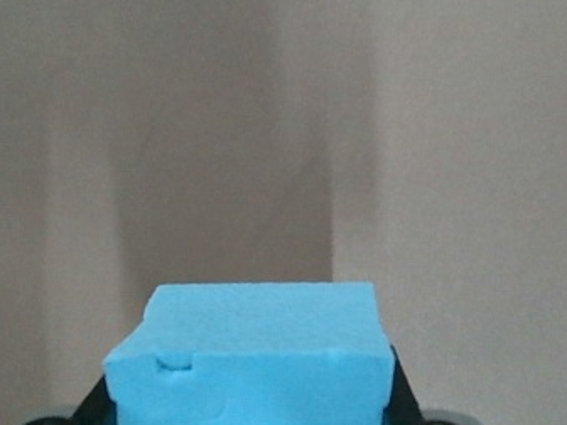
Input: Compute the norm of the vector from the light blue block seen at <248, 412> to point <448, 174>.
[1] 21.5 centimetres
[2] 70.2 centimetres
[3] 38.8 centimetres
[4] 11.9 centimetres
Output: [4]
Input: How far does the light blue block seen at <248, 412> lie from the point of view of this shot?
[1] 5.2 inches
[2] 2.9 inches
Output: [1]
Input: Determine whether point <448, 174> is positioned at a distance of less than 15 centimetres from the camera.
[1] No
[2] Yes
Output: [1]
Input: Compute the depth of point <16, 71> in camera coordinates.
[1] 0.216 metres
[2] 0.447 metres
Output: [1]
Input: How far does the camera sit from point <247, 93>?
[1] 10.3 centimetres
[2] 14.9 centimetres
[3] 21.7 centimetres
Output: [3]
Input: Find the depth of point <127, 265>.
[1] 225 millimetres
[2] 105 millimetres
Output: [1]
